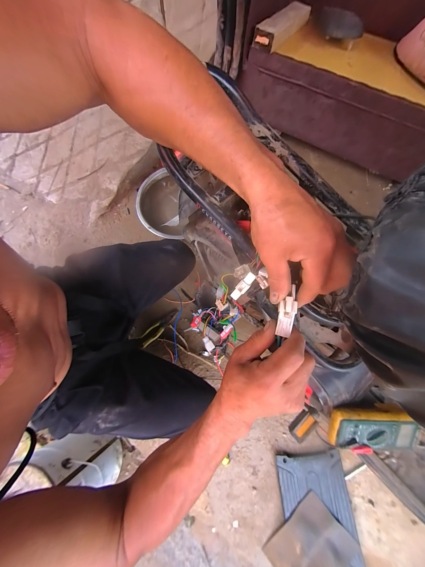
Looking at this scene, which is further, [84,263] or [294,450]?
[294,450]

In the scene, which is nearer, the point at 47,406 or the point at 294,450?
the point at 47,406

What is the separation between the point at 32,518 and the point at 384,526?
3.422 ft

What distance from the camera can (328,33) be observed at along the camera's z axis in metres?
0.739

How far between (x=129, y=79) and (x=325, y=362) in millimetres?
446

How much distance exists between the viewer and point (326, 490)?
62.5 centimetres

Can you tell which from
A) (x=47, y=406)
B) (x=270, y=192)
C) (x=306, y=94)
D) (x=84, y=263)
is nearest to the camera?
(x=270, y=192)

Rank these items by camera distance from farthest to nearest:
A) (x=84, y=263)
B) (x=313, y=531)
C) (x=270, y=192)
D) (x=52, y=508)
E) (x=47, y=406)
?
(x=313, y=531)
(x=84, y=263)
(x=47, y=406)
(x=52, y=508)
(x=270, y=192)

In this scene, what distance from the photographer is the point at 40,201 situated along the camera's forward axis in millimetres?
994

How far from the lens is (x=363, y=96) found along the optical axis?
696 millimetres

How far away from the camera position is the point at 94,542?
0.202 m

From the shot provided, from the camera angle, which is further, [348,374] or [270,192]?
[348,374]

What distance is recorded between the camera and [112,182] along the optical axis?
94.8 cm

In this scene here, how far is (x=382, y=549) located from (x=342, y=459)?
27.4cm

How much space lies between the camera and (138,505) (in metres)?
0.238

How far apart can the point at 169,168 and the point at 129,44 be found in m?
0.109

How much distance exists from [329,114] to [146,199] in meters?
0.875

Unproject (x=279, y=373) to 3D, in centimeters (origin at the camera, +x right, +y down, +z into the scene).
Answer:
(6.7, 9.0, 18.7)

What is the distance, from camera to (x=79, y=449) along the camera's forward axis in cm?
65.0

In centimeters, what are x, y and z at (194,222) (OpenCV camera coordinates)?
(-4.9, -16.5, 50.7)

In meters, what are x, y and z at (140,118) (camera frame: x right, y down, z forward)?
(-0.079, -0.180, 0.205)

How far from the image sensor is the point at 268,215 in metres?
0.180

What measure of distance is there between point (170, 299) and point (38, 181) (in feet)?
3.347
